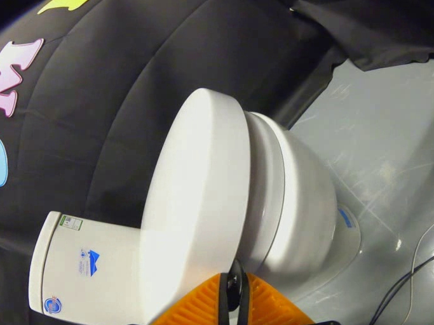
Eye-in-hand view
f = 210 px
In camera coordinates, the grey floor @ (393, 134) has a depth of 45 cm.
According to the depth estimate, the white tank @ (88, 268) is 37 cm from the camera.
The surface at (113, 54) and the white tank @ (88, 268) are 79 cm apart.
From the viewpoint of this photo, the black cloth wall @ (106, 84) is 64 cm away.
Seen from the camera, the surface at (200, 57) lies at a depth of 70 cm.
